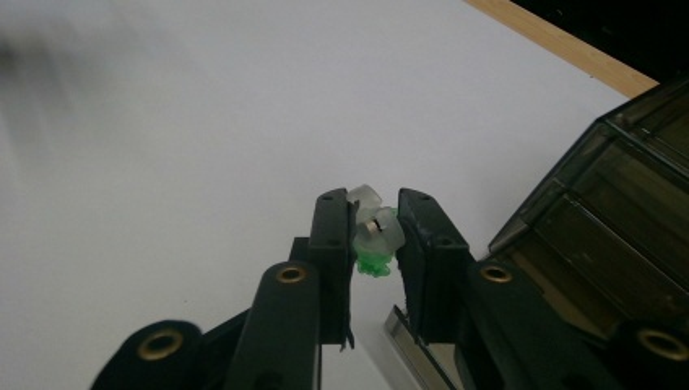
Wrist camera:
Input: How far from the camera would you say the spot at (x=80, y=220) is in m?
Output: Approx. 0.205 m
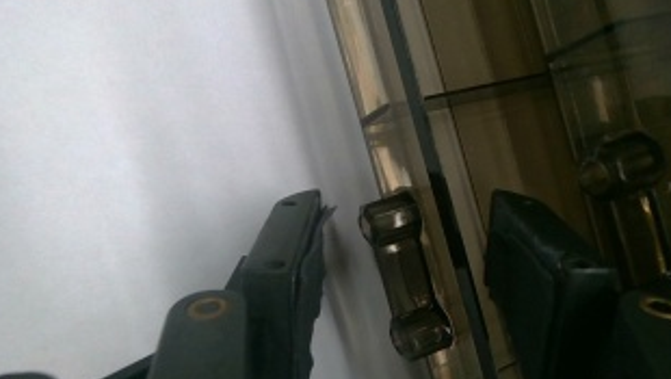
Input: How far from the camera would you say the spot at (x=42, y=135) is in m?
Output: Approx. 0.100 m
